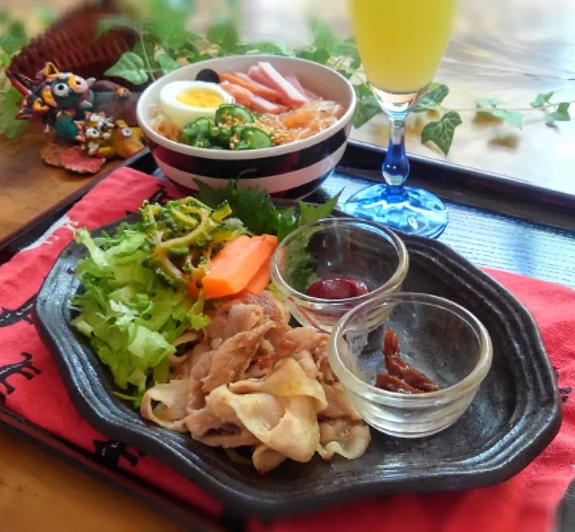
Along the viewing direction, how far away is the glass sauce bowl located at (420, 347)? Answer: About 53.6 centimetres
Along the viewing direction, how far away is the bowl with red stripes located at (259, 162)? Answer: About 62.3 centimetres
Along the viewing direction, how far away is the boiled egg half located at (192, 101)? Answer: About 69.0 centimetres
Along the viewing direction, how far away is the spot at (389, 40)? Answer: About 61.4 centimetres
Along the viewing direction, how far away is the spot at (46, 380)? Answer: About 53.0 centimetres
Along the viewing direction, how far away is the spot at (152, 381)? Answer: About 53.0 centimetres
